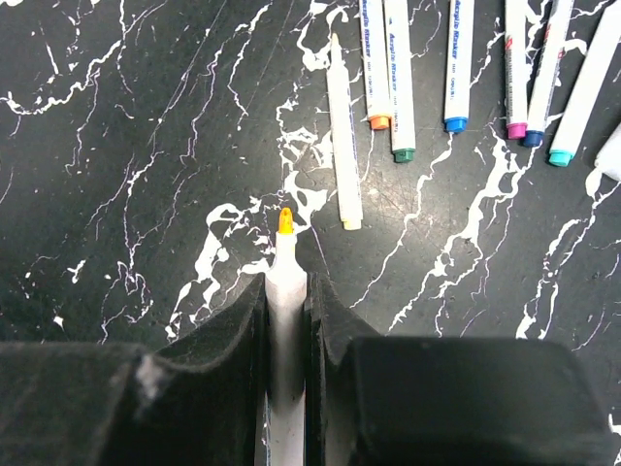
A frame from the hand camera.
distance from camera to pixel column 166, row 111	8.9 inches.
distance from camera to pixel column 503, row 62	8.8 inches.
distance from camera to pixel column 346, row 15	8.7 inches.
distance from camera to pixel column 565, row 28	8.4 inches.
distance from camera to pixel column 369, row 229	9.1 inches.
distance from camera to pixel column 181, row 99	8.9 inches.
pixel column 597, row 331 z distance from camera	9.2 inches.
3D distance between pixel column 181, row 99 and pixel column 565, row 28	8.8 inches.
